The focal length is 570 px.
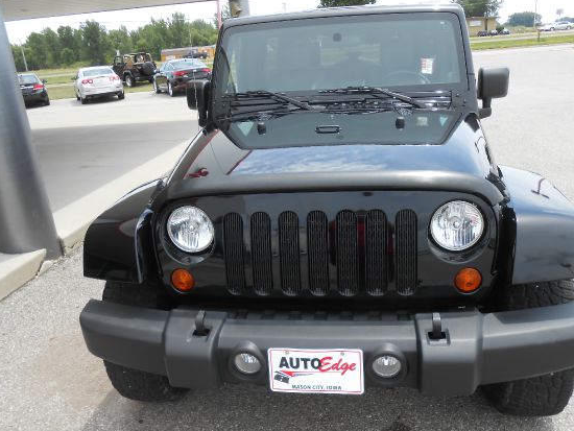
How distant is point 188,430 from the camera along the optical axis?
2.51 metres

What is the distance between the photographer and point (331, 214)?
202 centimetres

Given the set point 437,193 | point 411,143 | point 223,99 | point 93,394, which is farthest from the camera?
point 223,99

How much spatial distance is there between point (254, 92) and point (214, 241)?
4.64 feet

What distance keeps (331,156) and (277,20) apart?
1.62m

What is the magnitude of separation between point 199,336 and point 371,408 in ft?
3.27

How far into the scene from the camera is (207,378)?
1998mm

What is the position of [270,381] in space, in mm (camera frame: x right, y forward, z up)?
(-57, 1988, -585)

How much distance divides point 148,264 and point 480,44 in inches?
2020

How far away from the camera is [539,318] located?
6.34ft

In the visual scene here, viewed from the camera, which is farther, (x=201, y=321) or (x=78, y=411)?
(x=78, y=411)

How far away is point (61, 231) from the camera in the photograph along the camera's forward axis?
196 inches

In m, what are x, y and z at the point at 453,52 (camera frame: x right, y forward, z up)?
(0.94, 3.22, 0.92)

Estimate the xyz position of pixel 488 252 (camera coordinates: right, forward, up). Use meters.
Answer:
(0.72, 2.02, -0.13)

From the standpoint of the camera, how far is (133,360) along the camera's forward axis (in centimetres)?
212

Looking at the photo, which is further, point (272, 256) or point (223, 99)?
point (223, 99)

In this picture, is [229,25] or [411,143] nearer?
[411,143]

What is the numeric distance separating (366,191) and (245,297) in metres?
0.63

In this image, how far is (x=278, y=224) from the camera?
6.74 feet

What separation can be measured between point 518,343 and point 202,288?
1160mm

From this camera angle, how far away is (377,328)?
1.93 metres

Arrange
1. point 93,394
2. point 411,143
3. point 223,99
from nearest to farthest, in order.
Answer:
1. point 411,143
2. point 93,394
3. point 223,99

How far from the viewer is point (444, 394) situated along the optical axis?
1.91 meters
